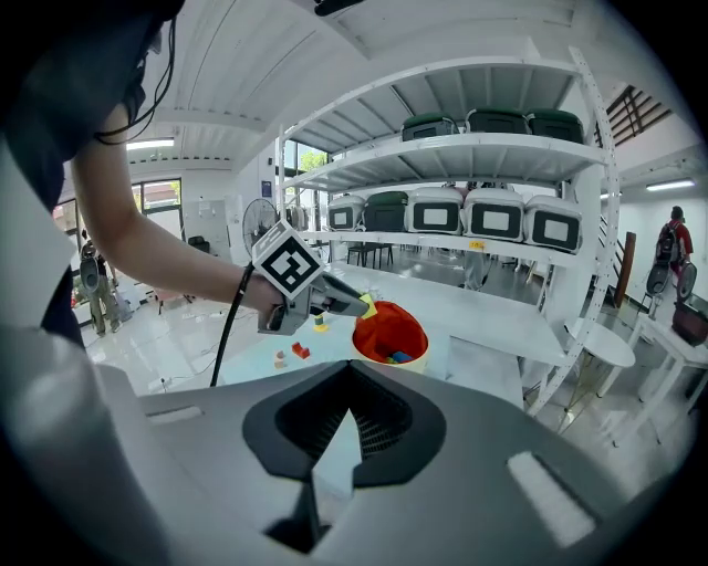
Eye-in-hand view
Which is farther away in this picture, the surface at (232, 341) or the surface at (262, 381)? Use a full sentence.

Of the surface at (232, 341) and the surface at (262, 381), the more remote from the camera is the surface at (232, 341).

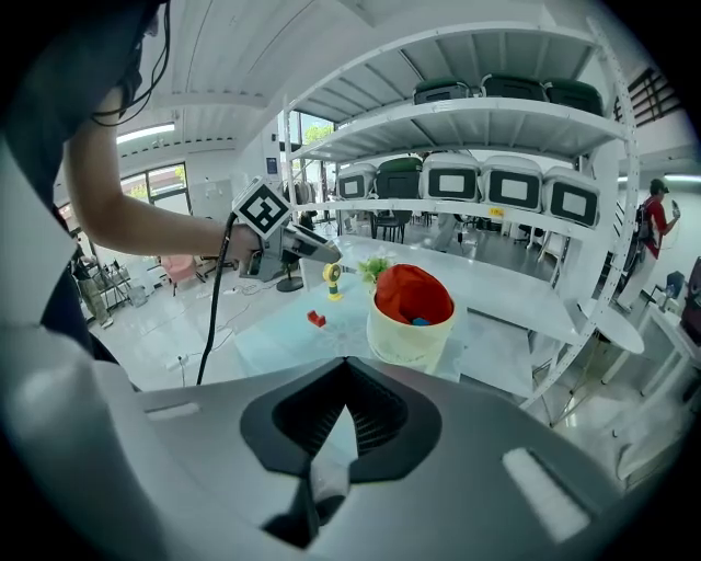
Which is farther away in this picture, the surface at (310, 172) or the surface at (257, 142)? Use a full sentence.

Of the surface at (310, 172) and the surface at (257, 142), the more remote from the camera is the surface at (310, 172).

